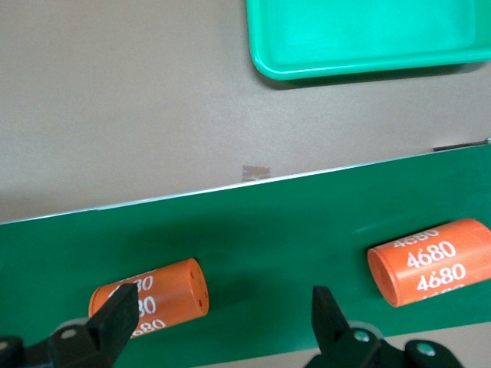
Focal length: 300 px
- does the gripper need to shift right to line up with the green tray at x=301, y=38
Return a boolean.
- True
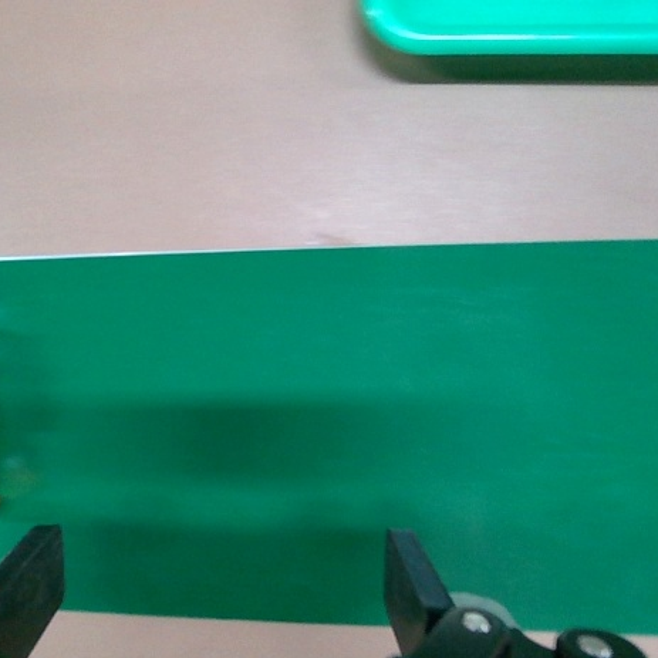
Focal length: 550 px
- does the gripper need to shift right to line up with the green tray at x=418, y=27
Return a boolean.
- True
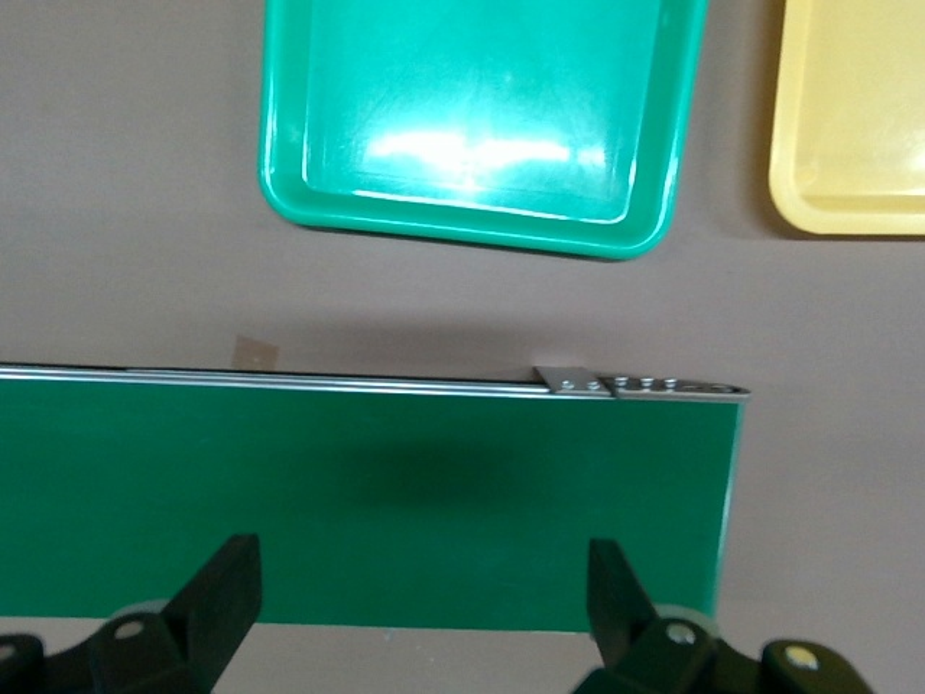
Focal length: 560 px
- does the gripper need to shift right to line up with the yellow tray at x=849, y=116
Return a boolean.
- True
